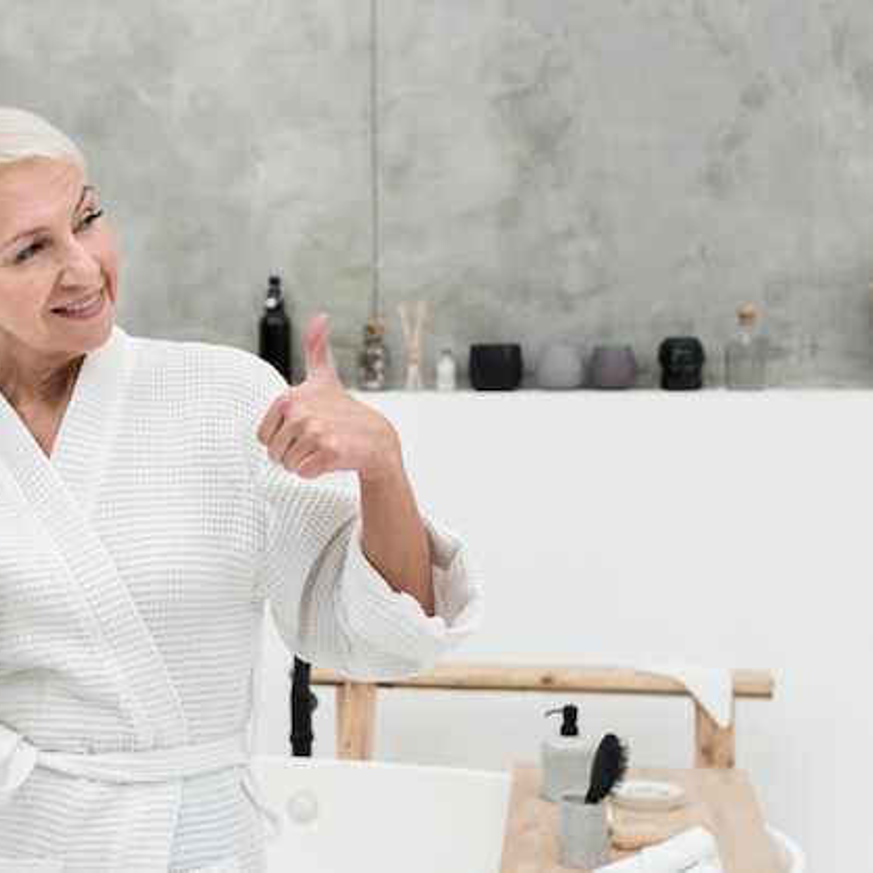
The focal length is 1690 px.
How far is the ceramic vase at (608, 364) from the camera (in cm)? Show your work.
Edges: (586, 367), (636, 367)
True size across the line of sight ≈ 11.2 cm
Apparent size = 636 - 586 = 50 px
Depth = focal length · true size / apparent size = 1690 · 11.2 / 50 = 378.6 cm
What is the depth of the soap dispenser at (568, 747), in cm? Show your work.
Edges: (569, 703), (556, 801)
True size across the line of sight ≈ 17.3 cm
Apparent size = √((569 - 556)² + (801 - 703)²) = 99 px
Depth = focal length · true size / apparent size = 1690 · 17.3 / 99 = 295.3 cm
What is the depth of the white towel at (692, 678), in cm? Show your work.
Edges: (636, 666), (727, 728)
True size across the line of sight ≈ 22.2 cm
Apparent size = √((727 - 636)² + (728 - 666)²) = 110 px
Depth = focal length · true size / apparent size = 1690 · 22.2 / 110 = 341.1 cm
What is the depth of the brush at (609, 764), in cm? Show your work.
Edges: (614, 733), (599, 803)
True size across the line of sight ≈ 10.8 cm
Apparent size = √((614 - 599)² + (803 - 733)²) = 72 px
Depth = focal length · true size / apparent size = 1690 · 10.8 / 72 = 253.5 cm
